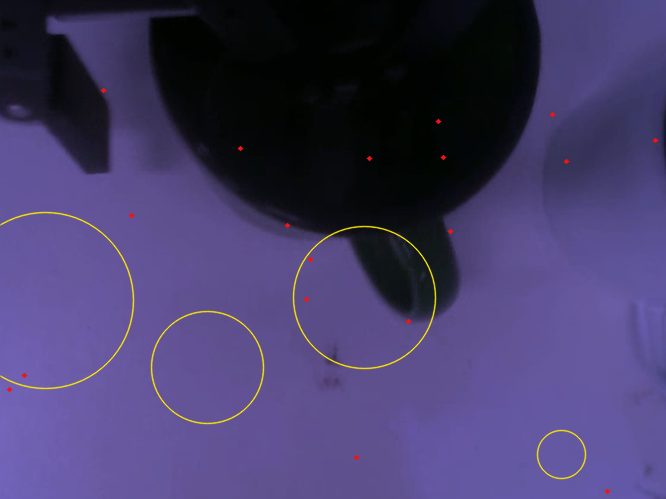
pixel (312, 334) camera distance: 24 centimeters
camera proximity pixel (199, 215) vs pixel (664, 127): Pixel (664, 127)
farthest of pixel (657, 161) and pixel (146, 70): Pixel (146, 70)
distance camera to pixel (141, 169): 23 centimeters
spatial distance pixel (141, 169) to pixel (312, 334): 8 centimeters
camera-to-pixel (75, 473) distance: 22 centimeters
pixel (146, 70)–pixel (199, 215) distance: 5 centimeters
